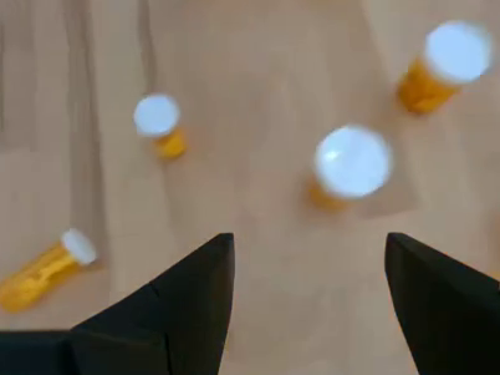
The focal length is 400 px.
Assuming the fingertips can cover 3 inches in a straight line, is the white ribbed cap near x=157, y=113 close enough for them to reach? (Y/N)
Answer: N
Along the horizontal axis of the image, is the white ribbed cap near x=157, y=113 left or right of the bottle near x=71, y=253?
Answer: right
Which vertical direction in the frame moves the gripper away from the bottle?
Answer: up
After the gripper moves 9 inches in its pointing direction, are the fingertips short of the point level with the bottle? (Y/N)
Answer: N
